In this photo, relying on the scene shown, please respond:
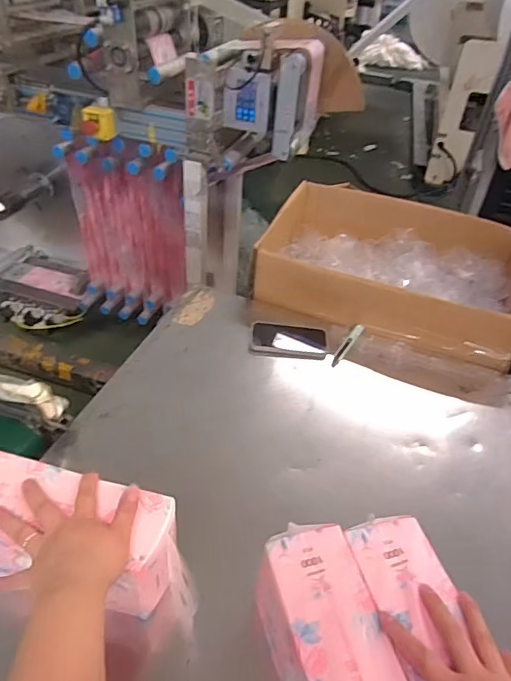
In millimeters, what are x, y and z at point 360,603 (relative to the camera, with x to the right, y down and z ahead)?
(104, 260, 477)

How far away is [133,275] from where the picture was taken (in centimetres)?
185.1

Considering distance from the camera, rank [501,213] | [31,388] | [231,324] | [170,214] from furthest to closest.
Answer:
[501,213], [170,214], [231,324], [31,388]

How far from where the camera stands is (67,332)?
6.925ft

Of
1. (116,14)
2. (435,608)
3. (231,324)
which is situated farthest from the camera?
(116,14)

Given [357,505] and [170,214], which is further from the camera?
[170,214]

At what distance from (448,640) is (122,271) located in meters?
1.677

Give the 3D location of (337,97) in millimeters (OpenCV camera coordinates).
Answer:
(240, -714, 1420)

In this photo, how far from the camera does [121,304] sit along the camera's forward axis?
6.297 ft

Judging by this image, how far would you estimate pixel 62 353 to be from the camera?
7.071ft

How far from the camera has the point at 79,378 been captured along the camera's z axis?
176.5 centimetres

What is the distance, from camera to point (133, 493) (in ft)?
1.691

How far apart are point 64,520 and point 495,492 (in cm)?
60.9

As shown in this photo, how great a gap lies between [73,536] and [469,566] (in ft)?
1.677

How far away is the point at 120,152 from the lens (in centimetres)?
148.6

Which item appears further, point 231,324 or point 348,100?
point 348,100

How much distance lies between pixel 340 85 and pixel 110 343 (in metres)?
1.372

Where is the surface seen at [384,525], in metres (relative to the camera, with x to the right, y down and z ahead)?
(0.143, 0.206, 0.537)

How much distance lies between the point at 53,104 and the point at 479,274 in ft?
4.196

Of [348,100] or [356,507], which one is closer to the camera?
[356,507]

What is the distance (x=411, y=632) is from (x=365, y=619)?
0.142ft

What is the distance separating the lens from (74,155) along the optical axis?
61.89 inches

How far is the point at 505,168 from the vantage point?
1.633 metres
